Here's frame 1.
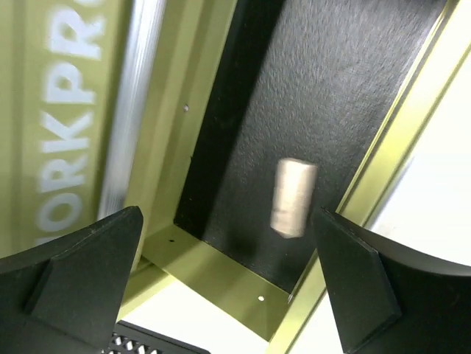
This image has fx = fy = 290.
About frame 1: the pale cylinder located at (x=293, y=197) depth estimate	0.227 metres
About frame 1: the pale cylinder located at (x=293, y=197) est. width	0.030 metres
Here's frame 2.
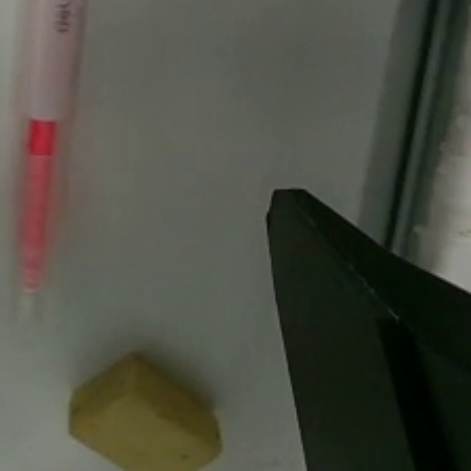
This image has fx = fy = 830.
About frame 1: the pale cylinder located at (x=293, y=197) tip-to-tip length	0.067 metres
